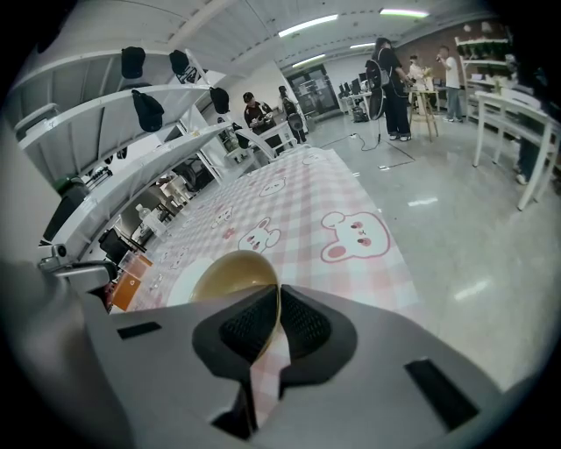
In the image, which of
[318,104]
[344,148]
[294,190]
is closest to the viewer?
[294,190]

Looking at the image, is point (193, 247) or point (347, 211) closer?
point (347, 211)

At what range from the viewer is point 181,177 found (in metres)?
1.617

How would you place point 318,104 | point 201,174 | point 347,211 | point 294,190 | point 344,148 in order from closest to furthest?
1. point 347,211
2. point 294,190
3. point 201,174
4. point 344,148
5. point 318,104

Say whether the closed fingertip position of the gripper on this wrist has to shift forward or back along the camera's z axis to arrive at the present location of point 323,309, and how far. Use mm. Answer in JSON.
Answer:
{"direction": "back", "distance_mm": 37}

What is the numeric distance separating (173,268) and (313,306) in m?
0.421

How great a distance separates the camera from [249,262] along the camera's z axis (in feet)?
0.461

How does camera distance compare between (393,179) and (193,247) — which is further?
(393,179)

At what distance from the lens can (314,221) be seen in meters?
0.198

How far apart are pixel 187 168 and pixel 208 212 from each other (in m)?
1.659

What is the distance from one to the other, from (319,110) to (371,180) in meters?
4.771

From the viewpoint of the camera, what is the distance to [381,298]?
0.090 metres

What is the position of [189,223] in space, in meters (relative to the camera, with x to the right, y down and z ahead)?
(-0.413, 0.008, 0.525)

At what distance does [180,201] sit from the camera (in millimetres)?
3155

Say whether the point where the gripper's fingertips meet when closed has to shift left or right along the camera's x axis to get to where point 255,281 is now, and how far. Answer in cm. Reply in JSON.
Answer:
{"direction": "left", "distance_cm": 2.2}

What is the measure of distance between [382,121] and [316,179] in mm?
3911

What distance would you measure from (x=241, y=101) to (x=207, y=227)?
495.6 centimetres

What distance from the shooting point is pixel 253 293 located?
90 millimetres

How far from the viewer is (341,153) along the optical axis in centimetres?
185.6

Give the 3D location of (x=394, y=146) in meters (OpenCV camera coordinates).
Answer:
(1.609, -1.080, 1.388)

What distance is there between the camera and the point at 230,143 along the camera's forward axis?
1506 mm

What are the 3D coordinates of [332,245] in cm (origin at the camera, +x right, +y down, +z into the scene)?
(6.3, 2.9, 15.4)

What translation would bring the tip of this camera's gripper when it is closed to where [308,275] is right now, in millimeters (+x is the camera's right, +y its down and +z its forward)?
(37, 9, 35)

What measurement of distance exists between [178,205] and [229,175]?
3.349m

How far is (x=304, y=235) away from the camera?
7.37 inches

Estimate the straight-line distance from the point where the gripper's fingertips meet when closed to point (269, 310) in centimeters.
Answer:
2.3
